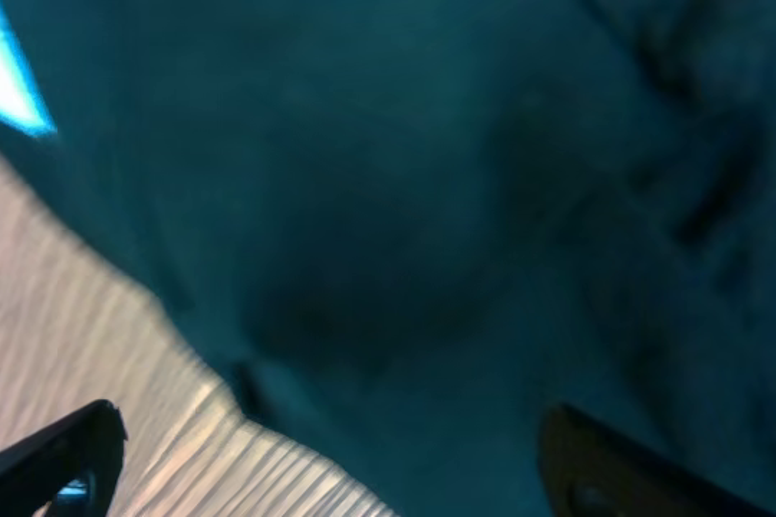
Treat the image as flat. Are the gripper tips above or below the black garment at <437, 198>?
below

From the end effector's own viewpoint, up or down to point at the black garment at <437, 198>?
up

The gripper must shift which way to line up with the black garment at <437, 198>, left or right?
right

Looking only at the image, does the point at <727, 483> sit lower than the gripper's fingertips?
yes

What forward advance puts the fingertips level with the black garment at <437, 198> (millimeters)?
67

